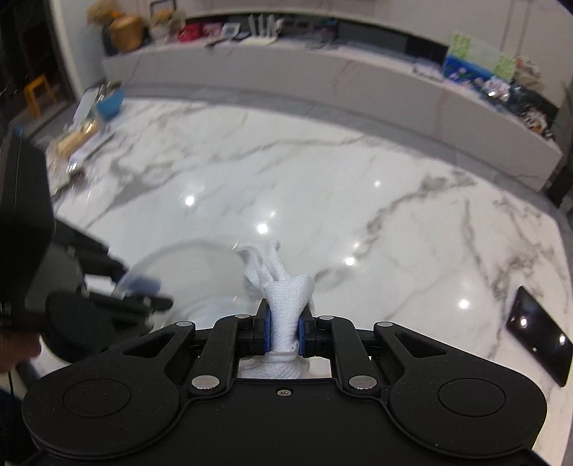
The spot at column 375, row 172 lies at roughly 38 centimetres from the camera.
The spot at column 346, row 218 lies at roughly 33 centimetres from the camera.
The spot at column 460, row 110 lies at roughly 97 centimetres from the camera.
The spot at column 482, row 192 lies at roughly 37 centimetres from the camera.
The spot at column 220, row 343 lies at roughly 8 centimetres from the camera.
The spot at column 324, row 98 lies at roughly 129 centimetres from the camera.
The spot at column 321, row 60 sits 111 centimetres from the camera.
